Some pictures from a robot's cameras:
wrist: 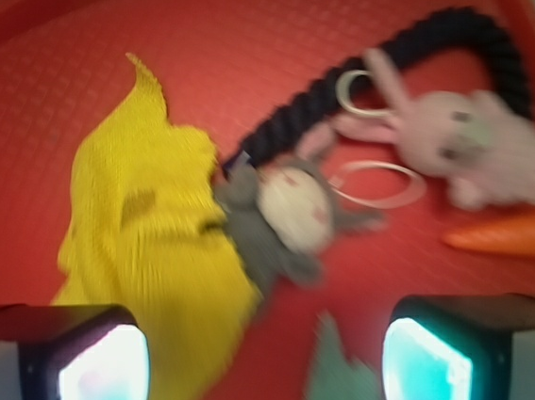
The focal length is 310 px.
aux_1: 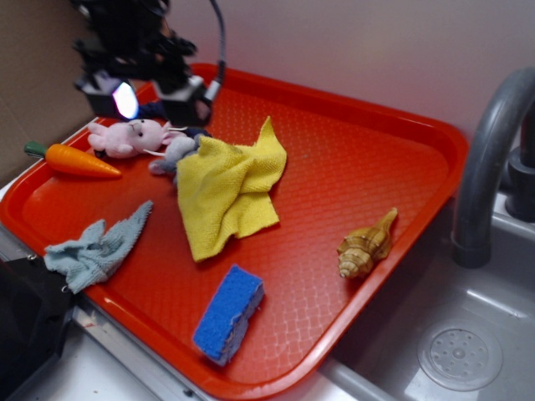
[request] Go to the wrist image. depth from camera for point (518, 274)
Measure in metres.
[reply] 0.172 m.
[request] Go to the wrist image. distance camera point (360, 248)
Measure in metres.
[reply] 0.167 m.
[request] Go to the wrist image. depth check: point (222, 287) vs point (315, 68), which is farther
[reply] Point (315, 68).
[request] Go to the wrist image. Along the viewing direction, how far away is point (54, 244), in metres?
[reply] 0.166 m.
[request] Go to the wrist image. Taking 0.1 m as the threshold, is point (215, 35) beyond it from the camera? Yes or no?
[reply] Yes.
